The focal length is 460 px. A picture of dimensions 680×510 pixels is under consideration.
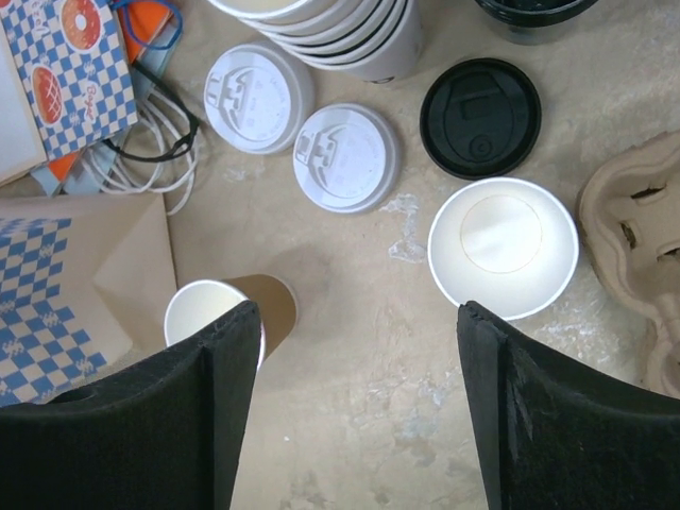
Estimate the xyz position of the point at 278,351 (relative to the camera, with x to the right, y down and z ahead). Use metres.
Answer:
(-0.058, 0.093, 0.446)

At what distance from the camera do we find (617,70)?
31.8 centimetres

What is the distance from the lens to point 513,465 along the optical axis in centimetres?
9.3

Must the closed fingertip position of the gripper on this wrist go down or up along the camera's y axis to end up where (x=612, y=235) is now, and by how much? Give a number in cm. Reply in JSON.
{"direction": "up", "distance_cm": 3.0}

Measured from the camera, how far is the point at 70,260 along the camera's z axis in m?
0.385

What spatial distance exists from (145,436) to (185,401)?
0.052 feet

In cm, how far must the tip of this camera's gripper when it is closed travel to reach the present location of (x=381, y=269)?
25.2

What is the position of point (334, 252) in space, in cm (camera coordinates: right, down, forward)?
(-0.5, -0.2, 41.1)

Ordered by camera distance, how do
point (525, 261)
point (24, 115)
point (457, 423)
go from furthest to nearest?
point (24, 115) → point (457, 423) → point (525, 261)

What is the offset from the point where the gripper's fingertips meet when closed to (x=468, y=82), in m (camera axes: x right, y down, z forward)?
(0.086, -0.141, 0.178)

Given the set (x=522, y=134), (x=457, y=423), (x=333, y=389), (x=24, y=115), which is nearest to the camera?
(x=522, y=134)

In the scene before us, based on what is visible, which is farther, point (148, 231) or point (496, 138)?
point (148, 231)

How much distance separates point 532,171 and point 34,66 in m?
0.466

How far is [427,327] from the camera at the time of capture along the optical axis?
39.4 cm

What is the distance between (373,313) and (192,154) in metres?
0.226

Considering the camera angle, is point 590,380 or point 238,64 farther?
point 238,64

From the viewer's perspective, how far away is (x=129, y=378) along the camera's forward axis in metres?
0.087

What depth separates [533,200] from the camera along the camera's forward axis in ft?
1.109

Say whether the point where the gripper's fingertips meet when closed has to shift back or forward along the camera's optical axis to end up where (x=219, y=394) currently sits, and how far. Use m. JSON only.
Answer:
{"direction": "back", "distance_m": 0.042}

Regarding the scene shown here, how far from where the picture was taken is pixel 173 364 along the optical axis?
0.305 ft

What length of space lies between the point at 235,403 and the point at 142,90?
1.330 ft

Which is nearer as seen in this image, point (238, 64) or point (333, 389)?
point (238, 64)

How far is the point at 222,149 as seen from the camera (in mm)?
434

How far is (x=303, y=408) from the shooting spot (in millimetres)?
447

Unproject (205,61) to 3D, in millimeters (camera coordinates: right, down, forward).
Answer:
(-121, -175, 425)

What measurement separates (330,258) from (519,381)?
32.8 centimetres

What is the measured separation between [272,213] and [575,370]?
361 mm
